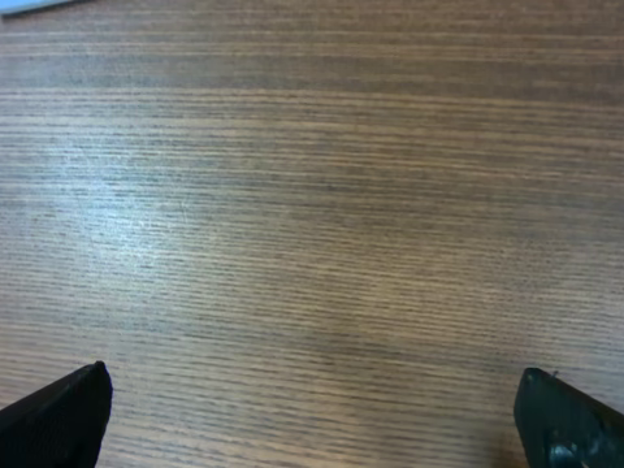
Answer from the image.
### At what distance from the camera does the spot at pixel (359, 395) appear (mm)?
160

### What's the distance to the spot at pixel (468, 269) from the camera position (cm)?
15.6

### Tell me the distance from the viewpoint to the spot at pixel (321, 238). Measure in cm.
16.4

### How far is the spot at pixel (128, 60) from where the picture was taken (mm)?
178

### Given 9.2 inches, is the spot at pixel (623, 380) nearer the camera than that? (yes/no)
Yes.

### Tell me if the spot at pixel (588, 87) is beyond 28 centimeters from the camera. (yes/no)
No.

